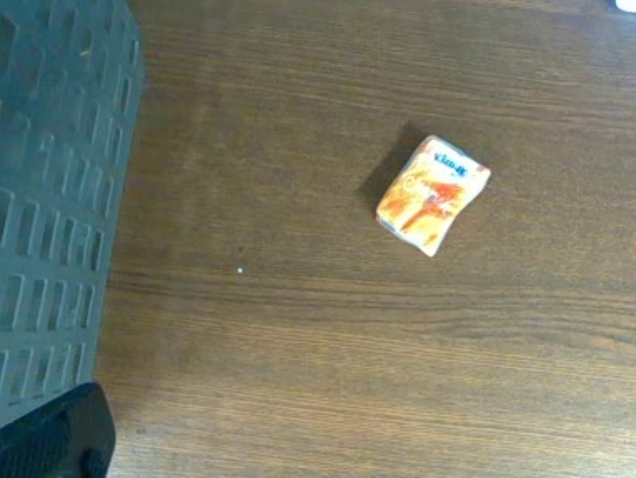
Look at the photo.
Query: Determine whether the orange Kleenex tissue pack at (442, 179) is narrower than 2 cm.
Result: no
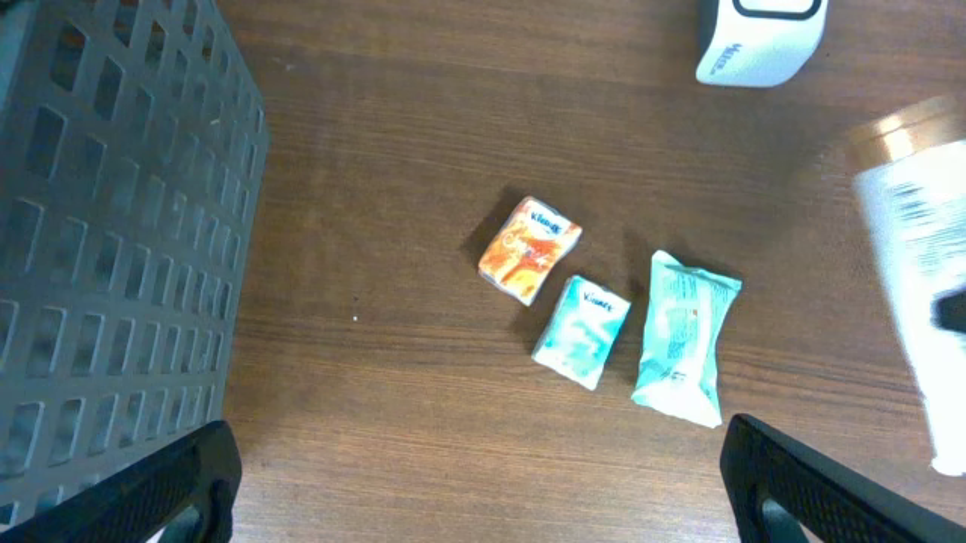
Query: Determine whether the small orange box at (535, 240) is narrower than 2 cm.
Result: no
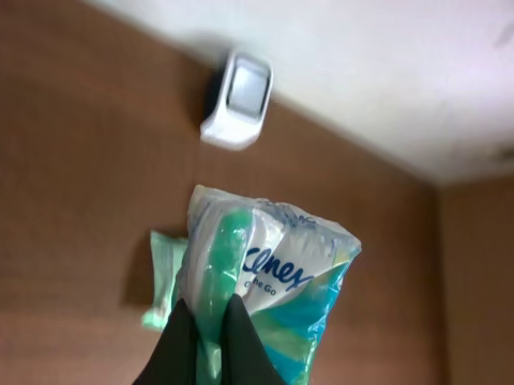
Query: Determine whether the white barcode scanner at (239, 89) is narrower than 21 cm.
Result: yes
